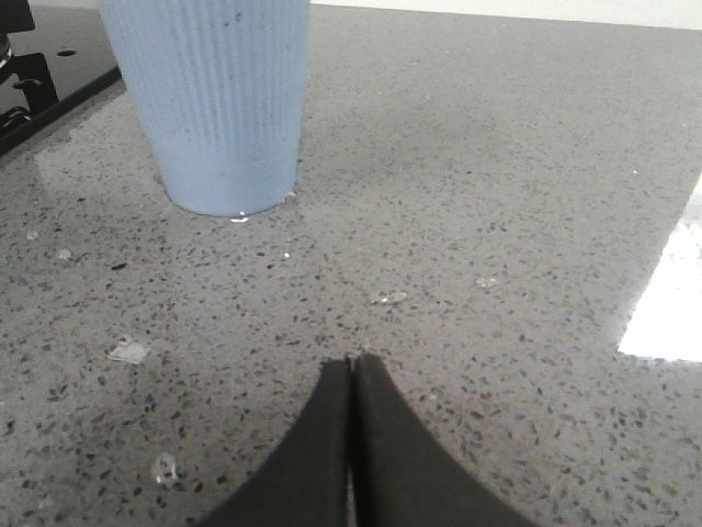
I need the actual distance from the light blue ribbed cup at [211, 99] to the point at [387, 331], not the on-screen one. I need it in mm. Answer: 98 mm.
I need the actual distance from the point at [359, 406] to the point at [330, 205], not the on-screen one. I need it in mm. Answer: 151 mm.
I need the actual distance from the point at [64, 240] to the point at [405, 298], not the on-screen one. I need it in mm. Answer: 131 mm.
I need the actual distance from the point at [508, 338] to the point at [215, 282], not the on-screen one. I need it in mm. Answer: 103 mm.
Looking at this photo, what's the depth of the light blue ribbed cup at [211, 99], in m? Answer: 0.183 m.
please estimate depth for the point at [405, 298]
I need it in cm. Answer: 19.0 cm.
